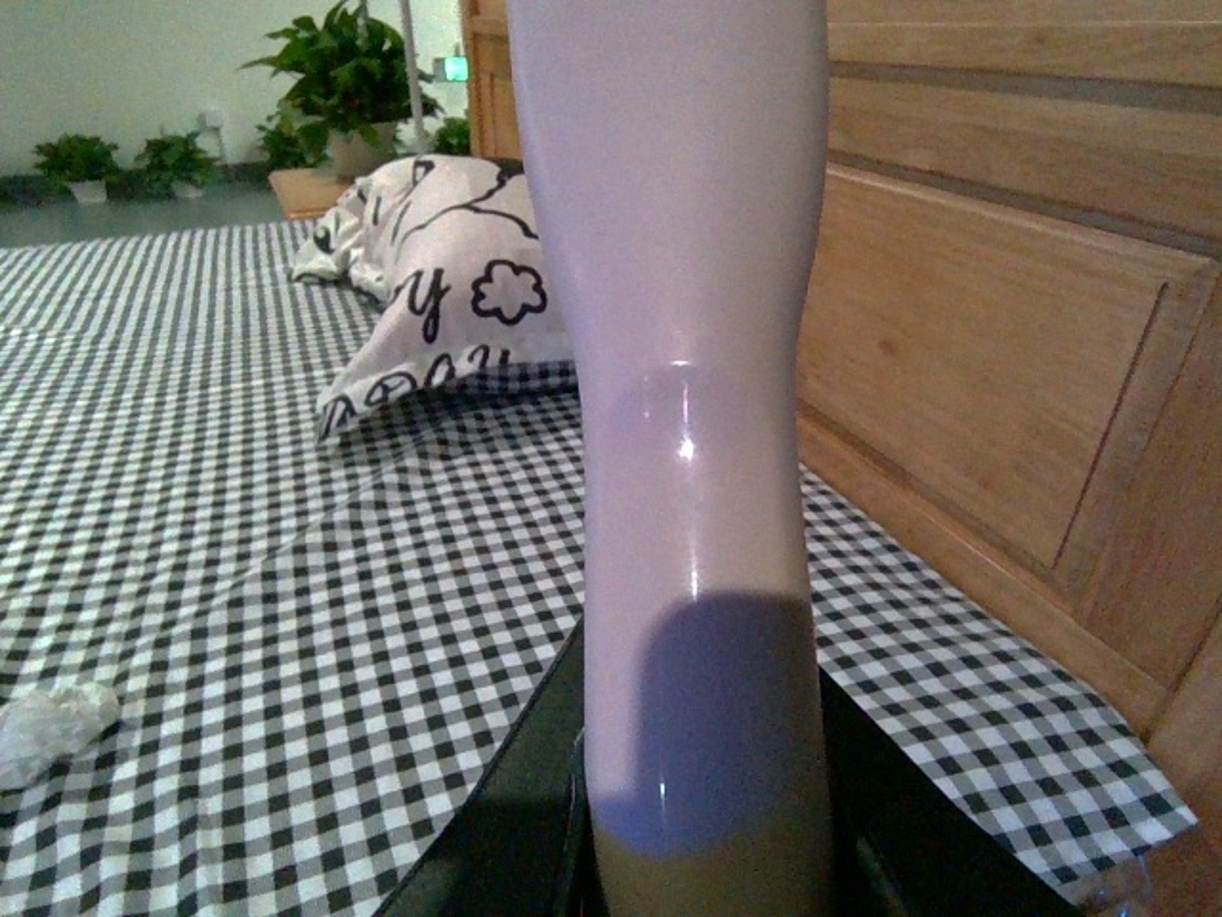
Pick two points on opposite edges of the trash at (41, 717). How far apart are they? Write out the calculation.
Physical size ≈ 3.8 cm
Endpoints: (27, 696), (67, 755)
Size in the image = √((67 - 27)² + (755 - 696)²) = 71 px
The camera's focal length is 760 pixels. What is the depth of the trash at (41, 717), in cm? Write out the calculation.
Depth = focal length × physical size / size in the image = 760 × 3.8 / 71 = 40.7 cm
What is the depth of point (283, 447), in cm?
68.7
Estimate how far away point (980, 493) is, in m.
0.526
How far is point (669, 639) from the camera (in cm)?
6.9
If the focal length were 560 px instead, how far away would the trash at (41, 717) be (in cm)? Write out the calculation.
Depth = focal length × physical size / size in the image = 560 × 3.8 / 71 = 30.0 cm
